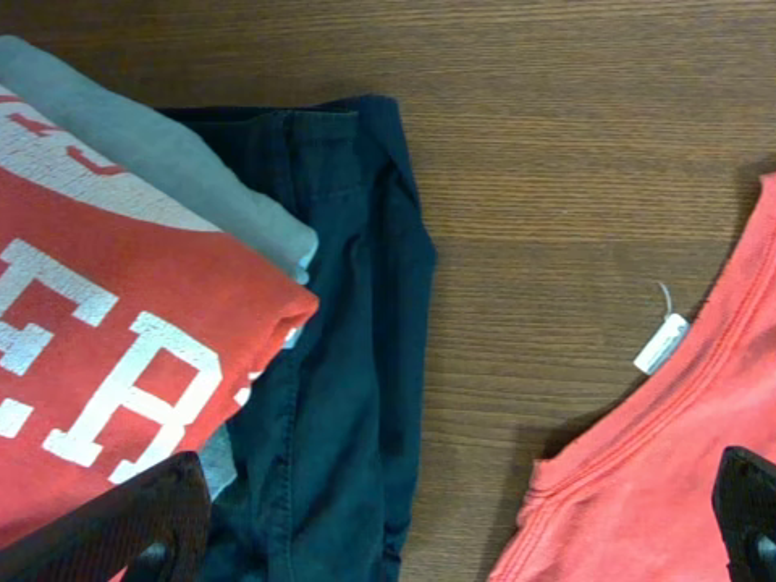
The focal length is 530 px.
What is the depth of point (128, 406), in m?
0.169
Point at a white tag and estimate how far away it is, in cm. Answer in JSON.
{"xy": [670, 333], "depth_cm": 26.1}
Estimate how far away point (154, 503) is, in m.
0.079
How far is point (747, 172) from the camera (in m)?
0.267
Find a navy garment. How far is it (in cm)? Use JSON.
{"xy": [311, 514], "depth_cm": 22.7}
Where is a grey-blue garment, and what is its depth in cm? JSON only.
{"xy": [131, 134], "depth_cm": 21.0}
